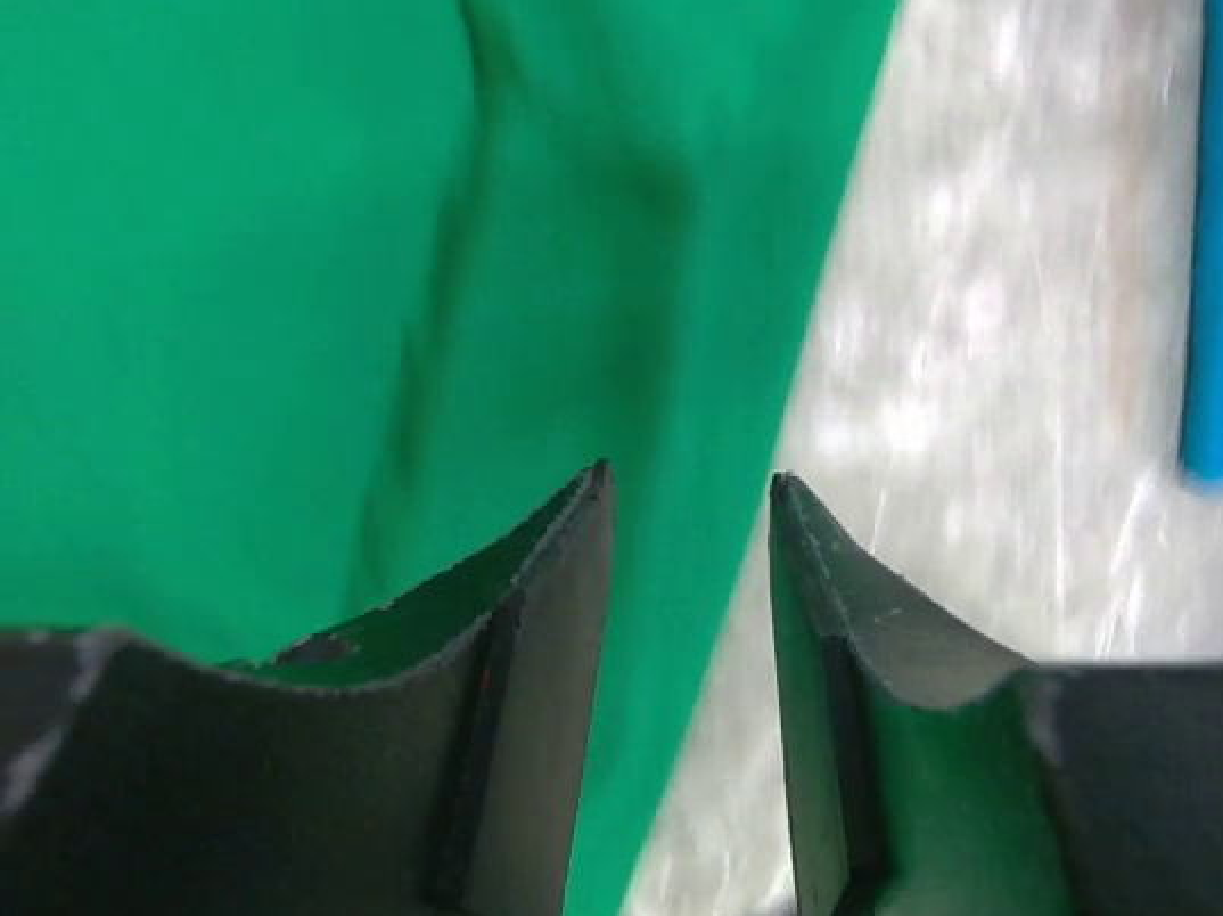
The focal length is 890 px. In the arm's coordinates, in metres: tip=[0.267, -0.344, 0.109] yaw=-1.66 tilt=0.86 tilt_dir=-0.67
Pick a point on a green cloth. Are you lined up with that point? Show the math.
Green cloth: at (427, 151)
Spot straight below the gripper: (508, 393)
Error right in the picture ~ -0.018 m
Error up in the picture ~ 0.059 m
Picture right, in the arm's axes = (cos(yaw), sin(yaw)) = (cos(-1.66), sin(-1.66)) = (-0.089, -0.996)
Picture up, in the arm's axes = (-sin(yaw), cos(yaw)) = (0.996, -0.089)
Move = error right * picture right + error up * picture up = -0.018 * (-0.089, -0.996) + 0.059 * (0.996, -0.089) = (0.060, 0.013) m
Target = tip + move = (0.267, -0.344) + (0.060, 0.013) = (0.327, -0.331) m
Length of the move = sqrt(0.060**2 + 0.013**2) = 0.061 m
Lined up (within 0.02 m)? 0.061 >= 0.02, so no
